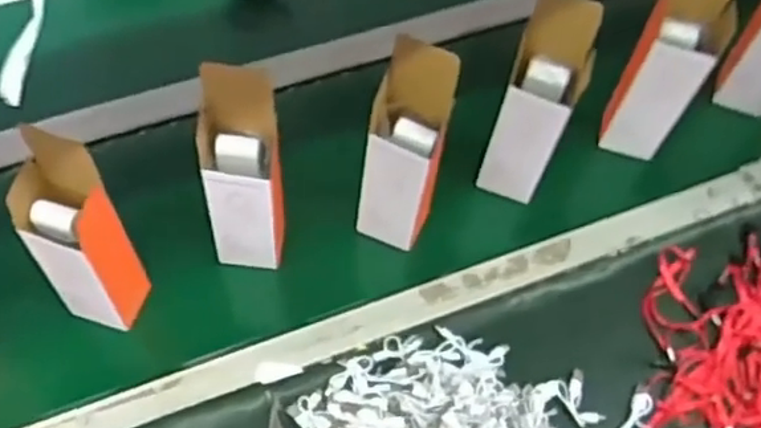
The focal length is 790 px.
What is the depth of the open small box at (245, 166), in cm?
74.8
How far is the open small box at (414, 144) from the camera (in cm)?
78.3
